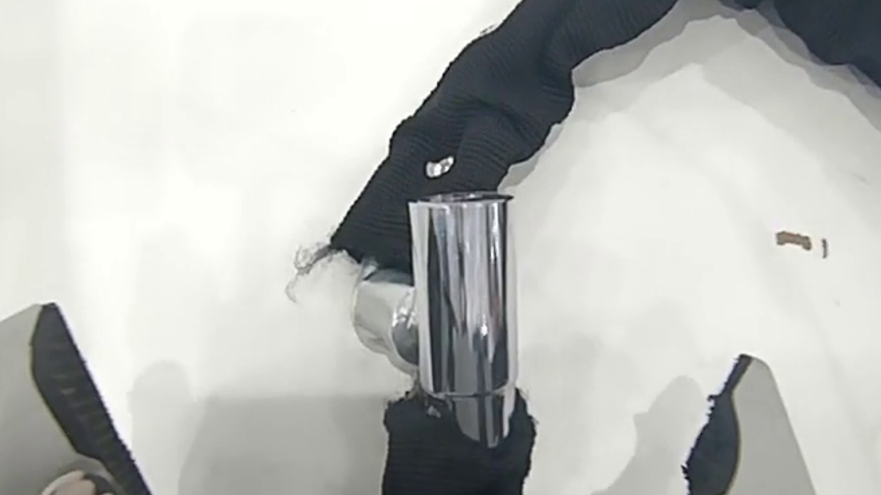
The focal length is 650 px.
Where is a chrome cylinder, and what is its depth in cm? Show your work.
Location: (463, 250)
Endpoints: (459, 193), (471, 438)
Span in pixels = √((471 − 459)² + (438 − 193)²) = 245 px
Physical span ≈ 4.2 cm
Depth = focal length × physical span / span in pixels = 650 × 4.2 / 245 = 11.1 cm
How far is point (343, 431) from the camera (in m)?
0.14
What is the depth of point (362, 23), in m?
0.16
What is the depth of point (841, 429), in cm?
13.4
